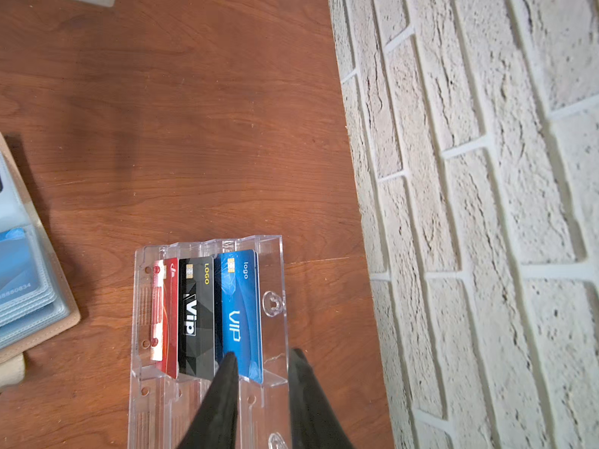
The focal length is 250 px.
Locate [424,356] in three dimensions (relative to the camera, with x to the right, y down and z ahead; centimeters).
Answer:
(15.7, 15.8, 35.3)

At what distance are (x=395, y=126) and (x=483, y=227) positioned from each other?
0.509ft

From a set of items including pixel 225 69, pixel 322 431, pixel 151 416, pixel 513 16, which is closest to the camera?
pixel 322 431

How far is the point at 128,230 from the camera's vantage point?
8.72 inches

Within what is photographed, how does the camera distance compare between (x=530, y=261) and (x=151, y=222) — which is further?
(x=530, y=261)

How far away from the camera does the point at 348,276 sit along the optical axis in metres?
0.372

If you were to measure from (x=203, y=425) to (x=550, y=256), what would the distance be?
310 mm

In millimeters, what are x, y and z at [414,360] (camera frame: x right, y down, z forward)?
(149, 169, 365)

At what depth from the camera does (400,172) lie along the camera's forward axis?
36.0 cm

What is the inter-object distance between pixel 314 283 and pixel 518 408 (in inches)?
8.82

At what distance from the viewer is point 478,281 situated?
0.984 ft

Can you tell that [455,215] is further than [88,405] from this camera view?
Yes

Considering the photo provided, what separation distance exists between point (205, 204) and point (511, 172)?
0.996 ft

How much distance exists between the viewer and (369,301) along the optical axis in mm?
388

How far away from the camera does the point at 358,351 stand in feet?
1.184

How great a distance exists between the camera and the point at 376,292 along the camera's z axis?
40.0 cm

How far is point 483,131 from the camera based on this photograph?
0.287m

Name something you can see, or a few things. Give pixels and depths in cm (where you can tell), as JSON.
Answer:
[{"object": "black VIP card", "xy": [196, 312], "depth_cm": 19.2}, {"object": "red VIP card", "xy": [171, 312], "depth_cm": 19.9}, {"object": "beige card holder", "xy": [48, 312], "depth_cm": 16.6}, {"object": "clear acrylic tiered rack", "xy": [139, 390]}]
